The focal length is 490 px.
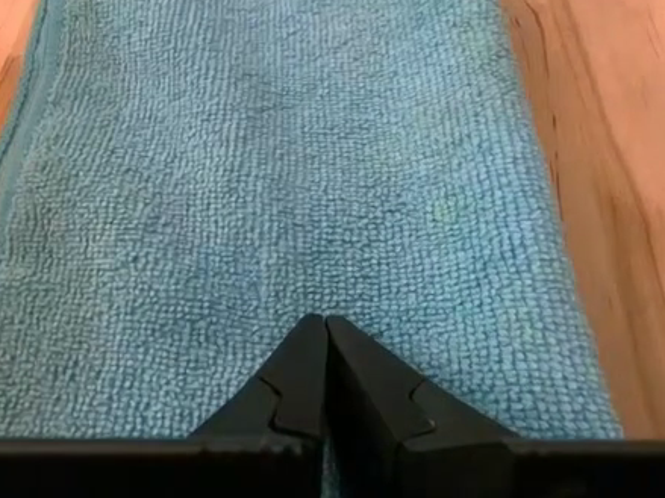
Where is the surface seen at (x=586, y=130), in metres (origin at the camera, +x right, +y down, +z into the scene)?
(0.063, -0.029, 0.128)

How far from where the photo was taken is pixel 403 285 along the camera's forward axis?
4.19 inches

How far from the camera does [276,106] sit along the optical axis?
0.418 ft

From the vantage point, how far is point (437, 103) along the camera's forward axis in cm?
12.3

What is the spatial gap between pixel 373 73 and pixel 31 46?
0.101 metres

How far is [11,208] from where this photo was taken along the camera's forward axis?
113 millimetres

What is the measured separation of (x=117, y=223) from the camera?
0.369ft

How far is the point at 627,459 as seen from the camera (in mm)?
37

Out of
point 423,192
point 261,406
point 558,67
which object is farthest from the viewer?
point 558,67

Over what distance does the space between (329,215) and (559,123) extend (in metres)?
0.064

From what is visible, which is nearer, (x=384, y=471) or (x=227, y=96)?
(x=384, y=471)

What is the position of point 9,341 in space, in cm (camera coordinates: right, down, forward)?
(-7.0, 2.0, 9.9)

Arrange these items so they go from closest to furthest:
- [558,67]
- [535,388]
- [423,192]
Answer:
[535,388], [423,192], [558,67]

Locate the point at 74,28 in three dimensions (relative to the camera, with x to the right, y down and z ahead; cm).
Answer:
(-7.7, -6.6, 14.0)

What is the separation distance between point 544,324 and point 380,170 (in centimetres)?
4.9

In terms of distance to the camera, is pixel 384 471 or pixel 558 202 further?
pixel 558 202

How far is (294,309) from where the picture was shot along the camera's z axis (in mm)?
105

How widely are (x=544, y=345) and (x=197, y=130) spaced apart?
9.3 cm

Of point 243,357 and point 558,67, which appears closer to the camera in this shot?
point 243,357

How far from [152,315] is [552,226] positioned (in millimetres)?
86

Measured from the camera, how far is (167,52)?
0.136 m

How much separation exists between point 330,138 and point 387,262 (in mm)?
36

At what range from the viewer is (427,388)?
7.2 cm
